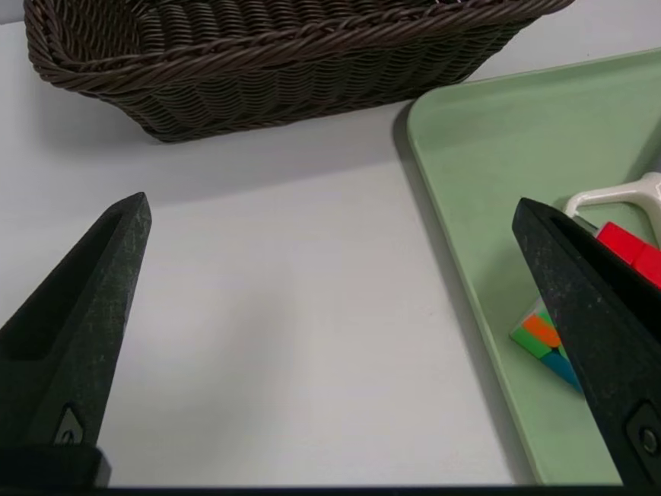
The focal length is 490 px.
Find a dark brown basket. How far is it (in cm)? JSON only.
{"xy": [227, 40], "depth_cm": 24.2}
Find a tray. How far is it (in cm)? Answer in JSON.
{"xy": [541, 135], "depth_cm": 32.4}
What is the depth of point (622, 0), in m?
0.387
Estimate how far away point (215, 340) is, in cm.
27.2
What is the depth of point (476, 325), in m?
0.268
